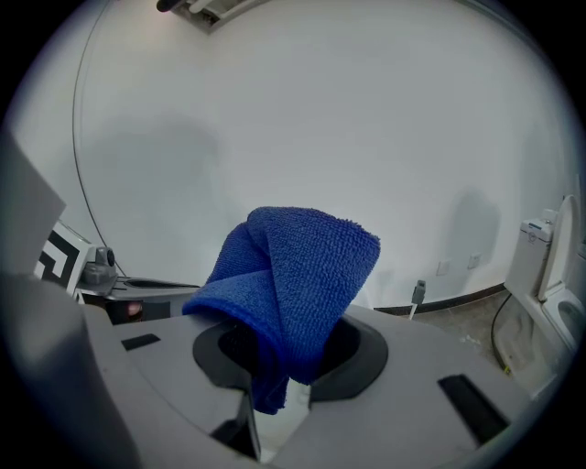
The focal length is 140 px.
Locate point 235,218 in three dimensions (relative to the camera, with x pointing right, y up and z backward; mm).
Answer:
(-375, 86, -861)

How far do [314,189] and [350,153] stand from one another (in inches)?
9.33

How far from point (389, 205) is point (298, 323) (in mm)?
700

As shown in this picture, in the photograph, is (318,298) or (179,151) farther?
(179,151)

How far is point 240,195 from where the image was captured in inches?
31.47

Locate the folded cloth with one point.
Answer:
(298,276)

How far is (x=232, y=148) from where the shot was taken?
71.6cm

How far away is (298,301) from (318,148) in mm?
685

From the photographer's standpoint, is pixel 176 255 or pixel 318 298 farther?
pixel 176 255

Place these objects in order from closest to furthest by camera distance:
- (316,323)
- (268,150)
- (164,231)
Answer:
1. (316,323)
2. (164,231)
3. (268,150)

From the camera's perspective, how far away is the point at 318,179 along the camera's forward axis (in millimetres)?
640

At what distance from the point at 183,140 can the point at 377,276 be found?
4.476 ft

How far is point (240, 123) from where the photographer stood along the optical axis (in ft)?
2.13

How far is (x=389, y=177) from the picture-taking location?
0.53 meters

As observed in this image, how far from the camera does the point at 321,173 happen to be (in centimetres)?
62.4

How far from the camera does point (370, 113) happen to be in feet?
1.51

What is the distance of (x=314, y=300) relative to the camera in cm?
6.5

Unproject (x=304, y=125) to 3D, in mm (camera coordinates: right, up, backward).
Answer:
(53, 513, -568)
